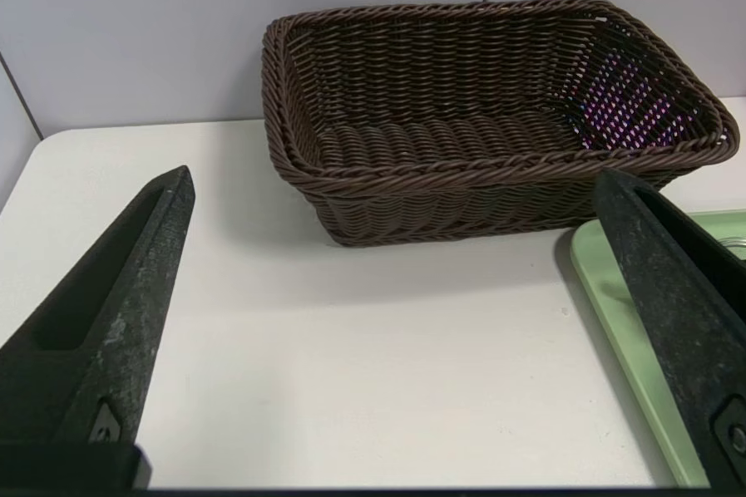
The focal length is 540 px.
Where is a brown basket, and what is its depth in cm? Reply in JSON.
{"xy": [483, 118], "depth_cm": 48.7}
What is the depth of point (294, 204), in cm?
42.8
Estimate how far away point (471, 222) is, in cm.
38.3
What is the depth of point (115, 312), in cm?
7.7
